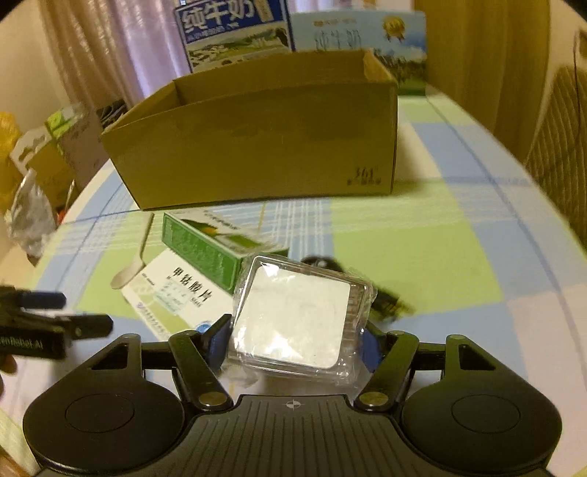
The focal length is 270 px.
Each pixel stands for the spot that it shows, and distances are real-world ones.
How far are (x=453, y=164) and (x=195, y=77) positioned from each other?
1.406ft

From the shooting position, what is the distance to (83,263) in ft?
0.979

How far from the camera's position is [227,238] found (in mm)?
212

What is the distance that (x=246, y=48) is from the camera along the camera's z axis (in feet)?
1.423

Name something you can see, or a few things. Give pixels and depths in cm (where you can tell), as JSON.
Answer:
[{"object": "worktop", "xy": [421, 264], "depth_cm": 22.5}, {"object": "open cardboard box", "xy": [256, 146], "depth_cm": 25.9}, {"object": "clear plastic case", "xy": [297, 315]}]

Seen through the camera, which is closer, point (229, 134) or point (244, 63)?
point (229, 134)

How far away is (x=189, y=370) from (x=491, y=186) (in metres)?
0.372

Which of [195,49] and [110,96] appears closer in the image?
[195,49]

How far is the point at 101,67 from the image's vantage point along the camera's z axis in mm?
1079

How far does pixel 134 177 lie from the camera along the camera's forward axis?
0.301 metres

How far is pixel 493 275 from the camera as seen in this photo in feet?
0.661

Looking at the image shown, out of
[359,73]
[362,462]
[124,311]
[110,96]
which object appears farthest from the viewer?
[110,96]

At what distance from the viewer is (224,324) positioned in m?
0.117

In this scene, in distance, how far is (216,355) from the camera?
4.01 inches

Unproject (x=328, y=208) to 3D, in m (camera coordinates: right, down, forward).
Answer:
(0.038, -0.049, 0.292)

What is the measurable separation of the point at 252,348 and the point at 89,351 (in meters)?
0.215

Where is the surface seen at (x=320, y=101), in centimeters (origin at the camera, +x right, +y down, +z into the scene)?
(2.5, -13.4, 21.5)

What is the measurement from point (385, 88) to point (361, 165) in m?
0.086
